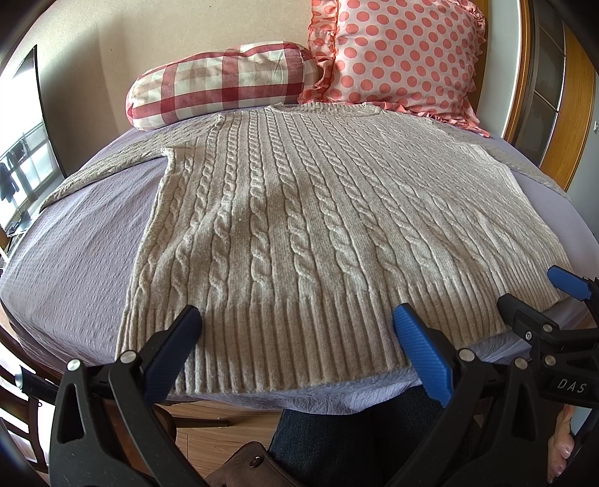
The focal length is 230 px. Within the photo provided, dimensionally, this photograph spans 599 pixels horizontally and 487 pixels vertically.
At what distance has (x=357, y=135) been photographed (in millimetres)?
277

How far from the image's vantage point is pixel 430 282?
0.117 meters

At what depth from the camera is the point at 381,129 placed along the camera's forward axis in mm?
302

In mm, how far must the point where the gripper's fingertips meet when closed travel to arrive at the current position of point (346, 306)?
32

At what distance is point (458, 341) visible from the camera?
0.306 feet

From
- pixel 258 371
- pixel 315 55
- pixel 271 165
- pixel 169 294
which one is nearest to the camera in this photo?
pixel 258 371

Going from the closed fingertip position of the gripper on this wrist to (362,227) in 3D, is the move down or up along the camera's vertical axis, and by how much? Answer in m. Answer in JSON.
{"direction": "up", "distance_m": 0.047}

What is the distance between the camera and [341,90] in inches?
15.48

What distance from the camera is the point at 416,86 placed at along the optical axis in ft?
1.230

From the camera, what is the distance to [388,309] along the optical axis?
108 millimetres

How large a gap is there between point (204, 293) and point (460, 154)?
365 millimetres

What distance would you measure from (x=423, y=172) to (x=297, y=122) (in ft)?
0.640

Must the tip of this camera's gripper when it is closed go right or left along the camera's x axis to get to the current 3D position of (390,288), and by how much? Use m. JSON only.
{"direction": "right", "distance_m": 0.049}

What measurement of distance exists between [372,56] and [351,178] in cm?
37.3

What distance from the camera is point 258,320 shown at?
0.338 feet

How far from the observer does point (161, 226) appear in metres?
0.145

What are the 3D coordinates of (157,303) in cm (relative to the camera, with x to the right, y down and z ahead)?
(-7.5, 3.0, 10.4)

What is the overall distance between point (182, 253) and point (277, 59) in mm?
427

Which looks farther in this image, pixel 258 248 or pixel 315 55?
pixel 315 55

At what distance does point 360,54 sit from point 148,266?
1.647 feet

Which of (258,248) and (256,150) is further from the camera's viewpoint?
(256,150)

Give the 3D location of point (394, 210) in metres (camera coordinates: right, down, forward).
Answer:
(0.071, -0.027, 0.163)

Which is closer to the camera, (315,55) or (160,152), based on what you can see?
(160,152)

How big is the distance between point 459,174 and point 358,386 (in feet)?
0.841

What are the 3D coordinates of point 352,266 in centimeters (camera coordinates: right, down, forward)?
(2.9, 1.1, 12.6)

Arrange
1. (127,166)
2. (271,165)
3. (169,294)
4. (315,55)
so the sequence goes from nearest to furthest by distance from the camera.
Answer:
1. (169,294)
2. (271,165)
3. (127,166)
4. (315,55)

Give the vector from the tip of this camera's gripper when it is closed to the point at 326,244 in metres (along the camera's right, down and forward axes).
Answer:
(0.016, -0.036, 0.007)
